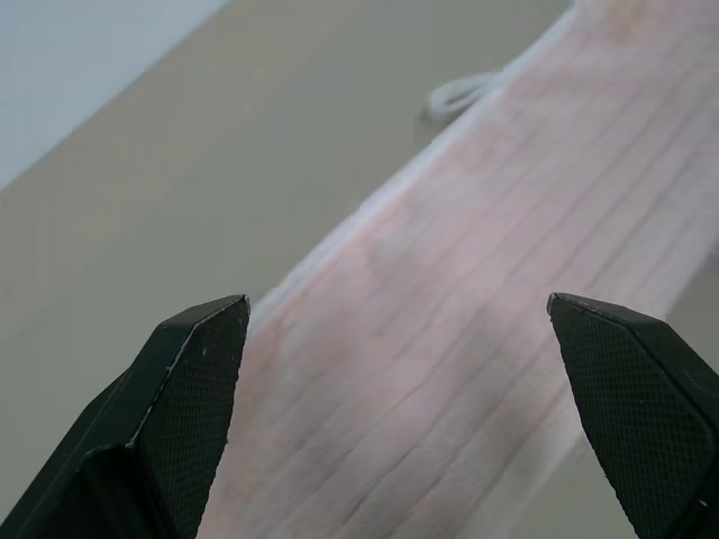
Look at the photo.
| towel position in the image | [449, 337] |
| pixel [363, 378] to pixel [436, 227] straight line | 0.067 m |
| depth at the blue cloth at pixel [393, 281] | no blue cloth in this image |
